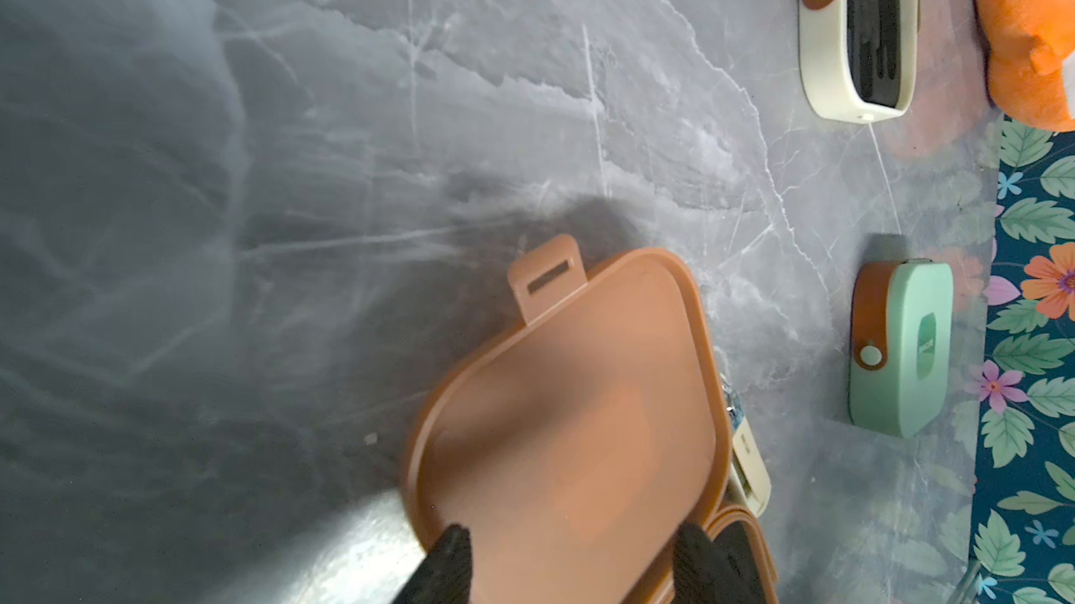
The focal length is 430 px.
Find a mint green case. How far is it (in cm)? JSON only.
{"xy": [895, 394], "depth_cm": 26.3}
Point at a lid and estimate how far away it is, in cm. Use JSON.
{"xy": [569, 450], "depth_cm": 13.2}
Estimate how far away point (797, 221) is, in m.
0.227
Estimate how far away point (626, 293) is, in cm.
14.3
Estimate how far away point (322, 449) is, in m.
0.099
